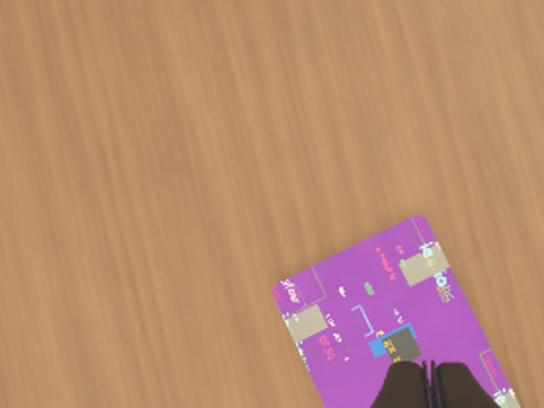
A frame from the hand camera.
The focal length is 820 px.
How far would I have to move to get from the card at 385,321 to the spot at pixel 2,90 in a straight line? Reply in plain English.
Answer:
Looks like 0.145 m.
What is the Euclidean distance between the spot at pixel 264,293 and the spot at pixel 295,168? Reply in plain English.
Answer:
Around 0.041 m.
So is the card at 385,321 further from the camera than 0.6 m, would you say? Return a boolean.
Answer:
false
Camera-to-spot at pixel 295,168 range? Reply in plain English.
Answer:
Looks like 0.263 m.
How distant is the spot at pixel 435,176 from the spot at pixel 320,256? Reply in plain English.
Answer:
About 0.045 m apart.
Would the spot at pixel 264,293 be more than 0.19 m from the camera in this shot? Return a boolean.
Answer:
true
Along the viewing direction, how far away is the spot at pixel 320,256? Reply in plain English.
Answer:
Close to 0.261 m.
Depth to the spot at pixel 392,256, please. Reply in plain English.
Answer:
That's 0.257 m.
